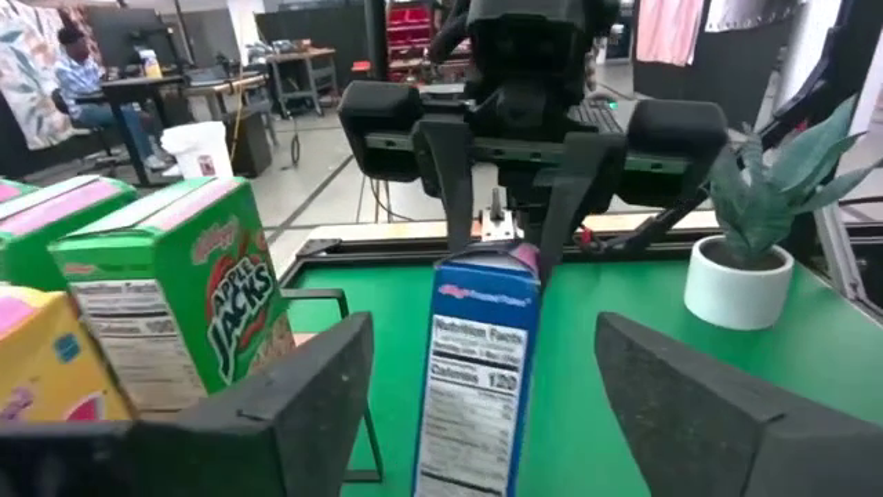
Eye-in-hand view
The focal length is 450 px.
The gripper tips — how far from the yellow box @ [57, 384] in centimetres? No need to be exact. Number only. 11
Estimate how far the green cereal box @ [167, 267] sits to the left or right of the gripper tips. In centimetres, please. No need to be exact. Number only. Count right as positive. -11
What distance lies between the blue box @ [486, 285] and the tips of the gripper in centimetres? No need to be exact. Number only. 5
